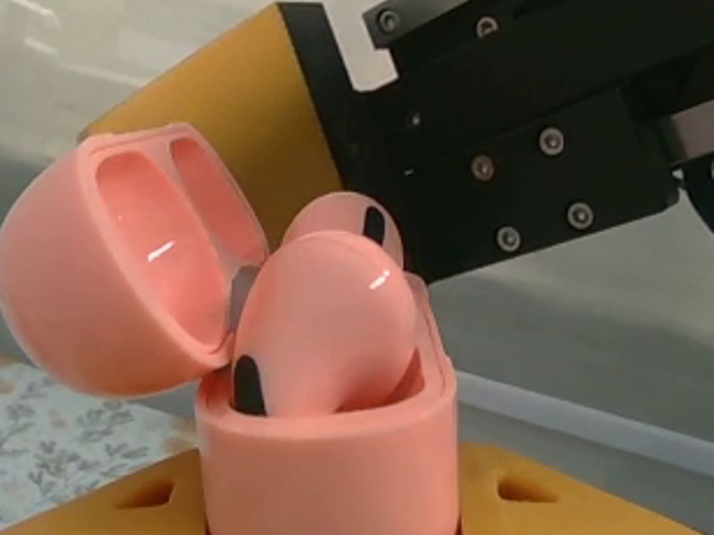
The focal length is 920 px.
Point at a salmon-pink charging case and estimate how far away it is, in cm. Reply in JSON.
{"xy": [121, 253], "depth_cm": 6.9}
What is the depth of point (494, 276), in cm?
80.0
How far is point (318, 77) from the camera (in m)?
0.179
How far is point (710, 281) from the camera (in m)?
0.756
